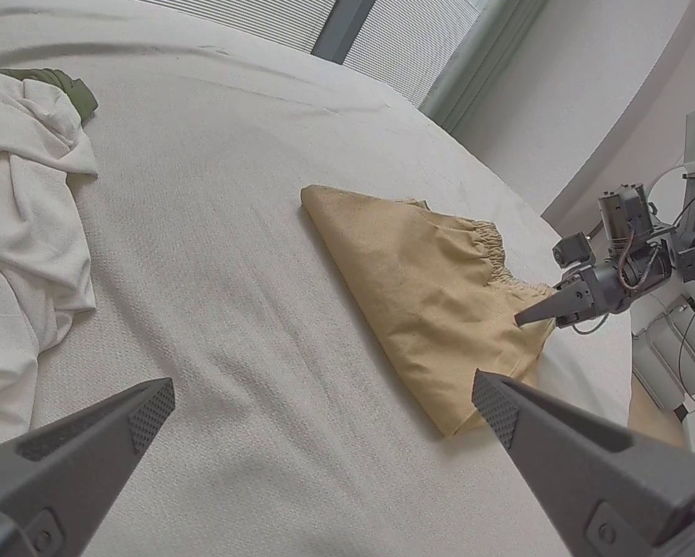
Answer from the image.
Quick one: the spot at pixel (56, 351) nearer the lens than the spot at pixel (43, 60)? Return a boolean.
True
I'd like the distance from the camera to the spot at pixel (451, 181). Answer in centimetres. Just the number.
67.7
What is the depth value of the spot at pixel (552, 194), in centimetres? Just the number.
168.3
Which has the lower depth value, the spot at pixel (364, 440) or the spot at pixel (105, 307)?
spot at pixel (105, 307)
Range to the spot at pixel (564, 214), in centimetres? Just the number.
215.1
